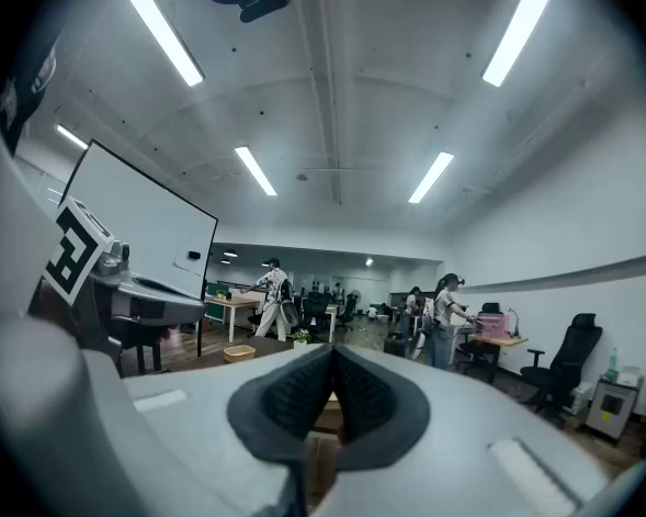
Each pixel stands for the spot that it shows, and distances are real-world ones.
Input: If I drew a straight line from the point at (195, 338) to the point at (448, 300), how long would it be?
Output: 4105 mm
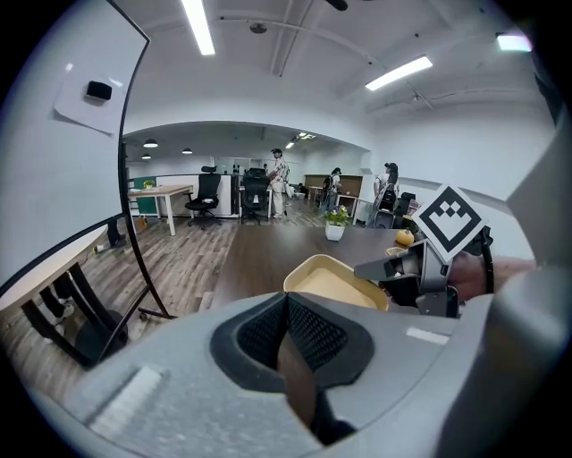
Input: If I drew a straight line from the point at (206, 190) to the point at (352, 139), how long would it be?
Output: 3580 mm
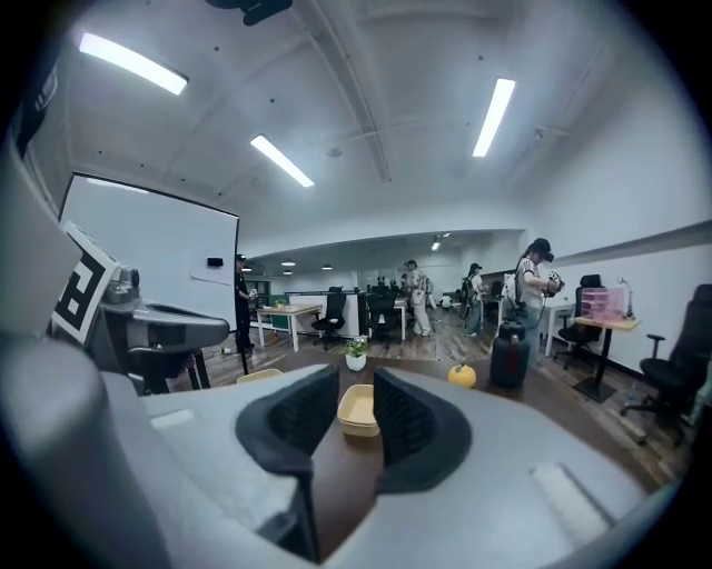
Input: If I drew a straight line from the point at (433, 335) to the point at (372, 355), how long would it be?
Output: 1650 mm
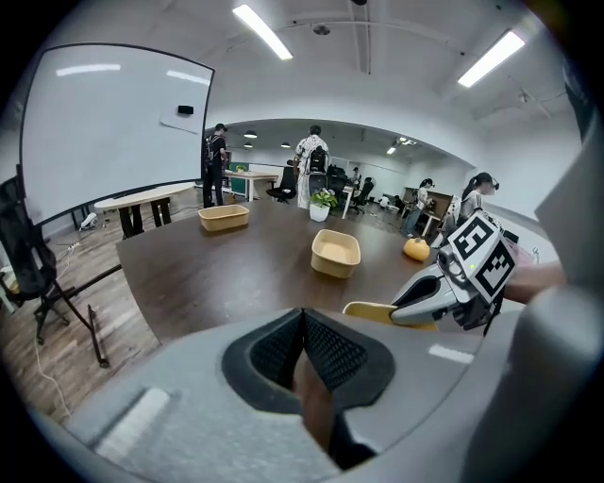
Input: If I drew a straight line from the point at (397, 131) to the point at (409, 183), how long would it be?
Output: 2790 mm
